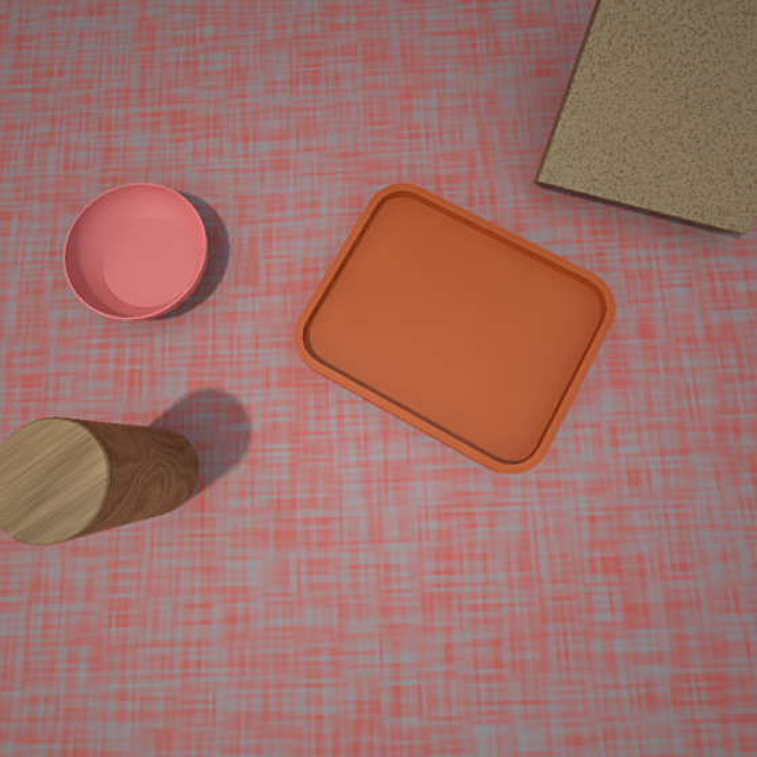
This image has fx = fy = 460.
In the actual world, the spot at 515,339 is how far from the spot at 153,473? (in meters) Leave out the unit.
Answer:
0.196
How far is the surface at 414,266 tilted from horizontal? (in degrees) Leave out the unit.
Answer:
0
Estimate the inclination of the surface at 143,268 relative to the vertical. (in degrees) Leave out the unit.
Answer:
90
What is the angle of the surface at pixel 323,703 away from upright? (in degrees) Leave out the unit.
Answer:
90
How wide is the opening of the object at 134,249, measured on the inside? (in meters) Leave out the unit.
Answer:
0.079
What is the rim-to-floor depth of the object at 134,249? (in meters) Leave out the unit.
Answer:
0.016
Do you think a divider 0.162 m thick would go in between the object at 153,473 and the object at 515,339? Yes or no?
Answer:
no
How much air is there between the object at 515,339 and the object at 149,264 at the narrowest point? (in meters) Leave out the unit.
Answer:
0.059
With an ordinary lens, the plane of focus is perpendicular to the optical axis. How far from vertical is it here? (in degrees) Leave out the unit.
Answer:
81
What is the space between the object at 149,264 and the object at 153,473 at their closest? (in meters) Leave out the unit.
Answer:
0.059
